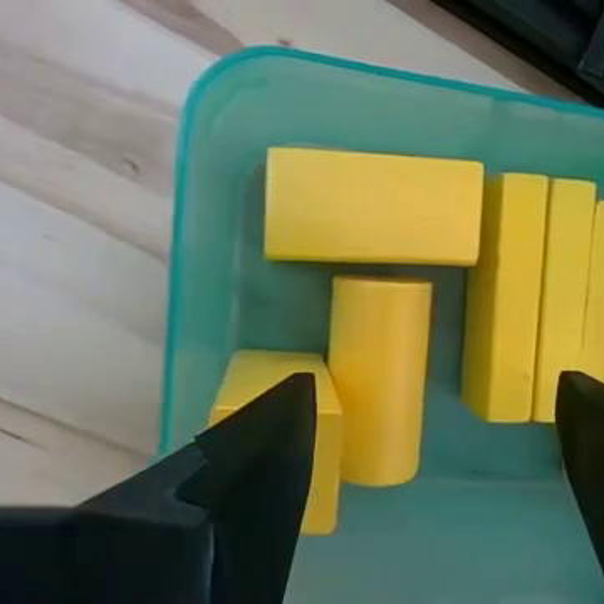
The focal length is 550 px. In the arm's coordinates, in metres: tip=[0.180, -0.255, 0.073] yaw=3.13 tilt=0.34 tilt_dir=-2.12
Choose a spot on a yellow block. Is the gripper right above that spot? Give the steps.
Yellow block: pixel (361, 207)
Where the gripper would land: (397, 367)
Gap right in the image ≈ -0.009 m
Gap up in the image ≈ 0.042 m
Image right, in the arm's axes = (cos(yaw), sin(yaw)) = (cos(3.13), sin(3.13)) = (-1.000, 0.012)
Image up, in the arm's axes = (-sin(yaw), cos(yaw)) = (-0.012, -1.000)
Move = gap right * image right + gap up * image up = -0.009 * (-1.000, 0.012) + 0.042 * (-0.012, -1.000) = (0.008, -0.042) m
New position = tip + move = (0.180, -0.255) + (0.008, -0.042) = (0.188, -0.297) m
Distance to move = sqrt(0.008^2 + (-0.042)^2) = 0.043 m
Lined up (within 0.02 m)? 0.043 >= 0.02, so no
